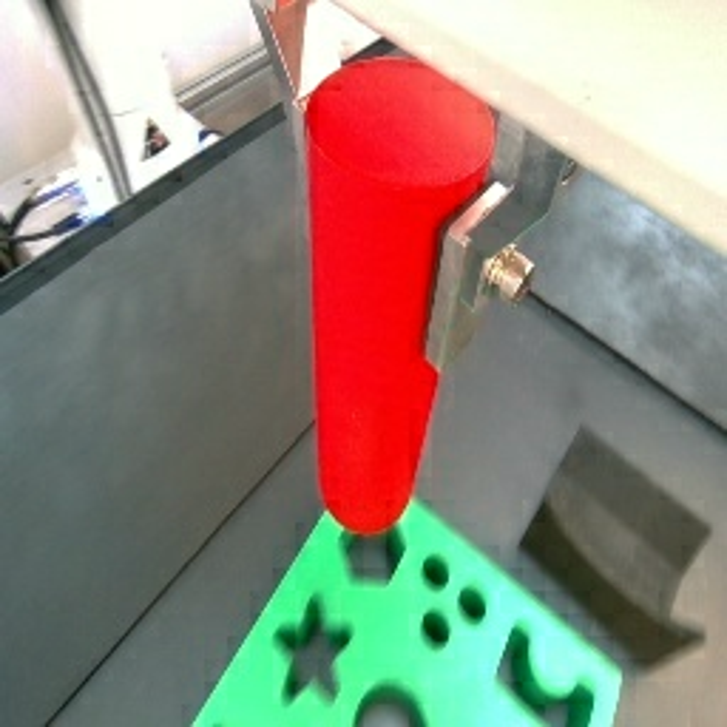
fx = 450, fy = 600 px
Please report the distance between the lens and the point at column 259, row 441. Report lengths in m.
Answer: 0.428 meters
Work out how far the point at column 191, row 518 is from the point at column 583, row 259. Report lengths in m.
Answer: 0.474 meters
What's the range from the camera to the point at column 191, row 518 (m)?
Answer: 0.393 meters
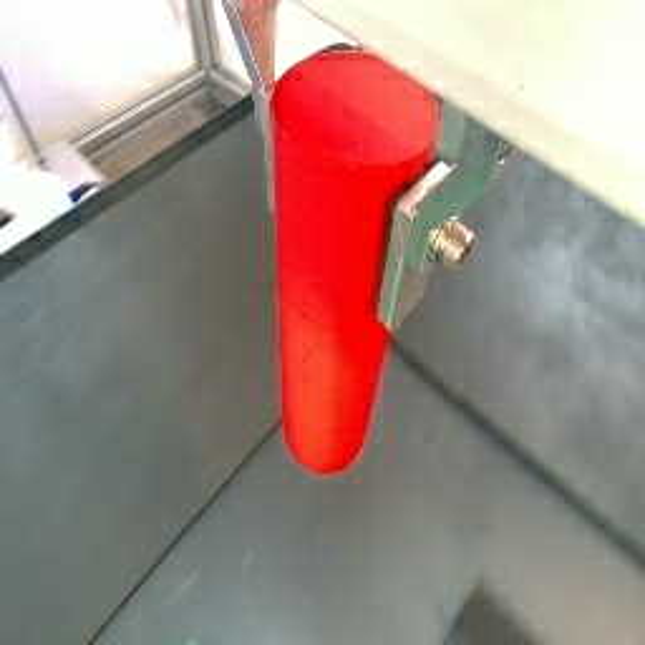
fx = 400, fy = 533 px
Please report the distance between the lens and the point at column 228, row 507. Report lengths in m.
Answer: 0.366 meters
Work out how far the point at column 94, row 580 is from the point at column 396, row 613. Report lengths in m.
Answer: 0.245 meters
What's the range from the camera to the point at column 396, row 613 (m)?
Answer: 0.322 meters
